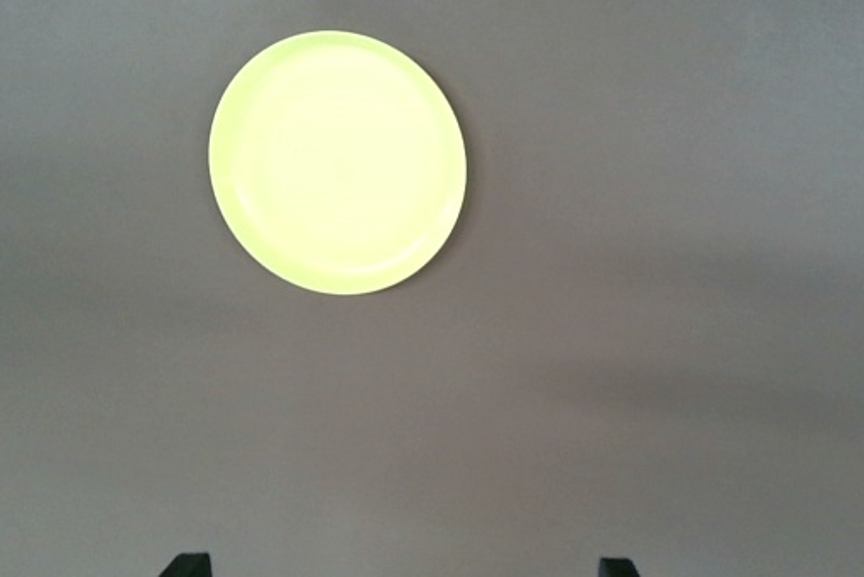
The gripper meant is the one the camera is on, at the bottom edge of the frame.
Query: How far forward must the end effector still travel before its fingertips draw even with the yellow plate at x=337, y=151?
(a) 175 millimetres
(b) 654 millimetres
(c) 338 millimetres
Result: c
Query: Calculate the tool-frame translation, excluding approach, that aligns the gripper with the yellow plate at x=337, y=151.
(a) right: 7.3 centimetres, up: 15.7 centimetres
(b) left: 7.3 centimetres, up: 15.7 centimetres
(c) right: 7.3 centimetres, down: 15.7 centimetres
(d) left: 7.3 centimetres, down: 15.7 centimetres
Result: b
